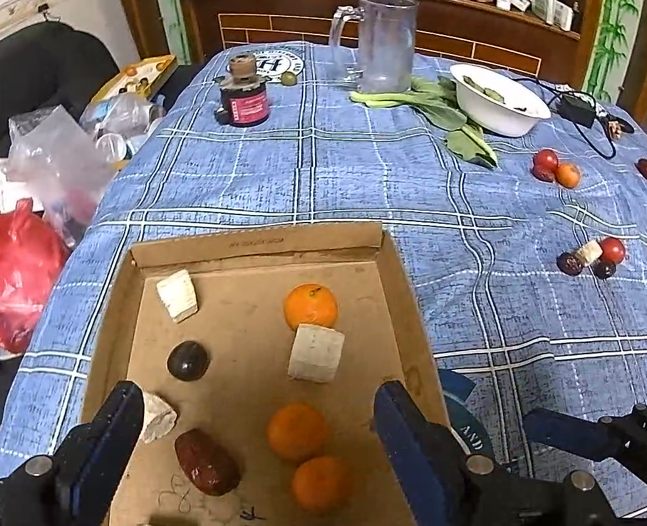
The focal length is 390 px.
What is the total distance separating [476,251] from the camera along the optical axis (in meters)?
0.33

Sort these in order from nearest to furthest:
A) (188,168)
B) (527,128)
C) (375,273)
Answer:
(375,273) → (188,168) → (527,128)

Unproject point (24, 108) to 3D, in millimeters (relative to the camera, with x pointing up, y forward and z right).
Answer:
(455, 771, -808)

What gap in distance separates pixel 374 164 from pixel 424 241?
0.11 metres

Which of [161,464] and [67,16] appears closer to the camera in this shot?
[161,464]

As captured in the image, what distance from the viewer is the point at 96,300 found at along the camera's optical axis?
0.893ft

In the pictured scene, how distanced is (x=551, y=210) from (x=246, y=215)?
1.011 ft

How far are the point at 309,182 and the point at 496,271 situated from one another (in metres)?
0.19

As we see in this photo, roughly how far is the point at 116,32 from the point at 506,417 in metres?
1.73

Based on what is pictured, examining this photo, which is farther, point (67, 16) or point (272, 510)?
point (67, 16)

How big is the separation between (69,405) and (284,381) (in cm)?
15.4

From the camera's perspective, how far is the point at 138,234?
324 millimetres

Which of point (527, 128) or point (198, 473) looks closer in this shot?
point (198, 473)

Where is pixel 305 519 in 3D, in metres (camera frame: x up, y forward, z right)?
(-0.144, 0.183, -0.005)

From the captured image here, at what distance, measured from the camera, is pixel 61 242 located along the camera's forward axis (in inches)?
24.85

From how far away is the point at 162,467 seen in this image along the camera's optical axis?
7.69 inches

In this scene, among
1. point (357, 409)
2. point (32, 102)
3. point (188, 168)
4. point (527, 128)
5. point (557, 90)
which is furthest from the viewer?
point (32, 102)

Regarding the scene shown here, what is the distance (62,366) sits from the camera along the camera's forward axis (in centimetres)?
23.0

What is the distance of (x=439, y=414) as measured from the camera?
20.4cm

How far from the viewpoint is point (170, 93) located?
1.01 metres

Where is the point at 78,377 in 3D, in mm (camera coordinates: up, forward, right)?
(-82, 227, -174)

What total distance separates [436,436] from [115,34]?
1722mm

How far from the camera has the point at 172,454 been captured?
0.662 feet
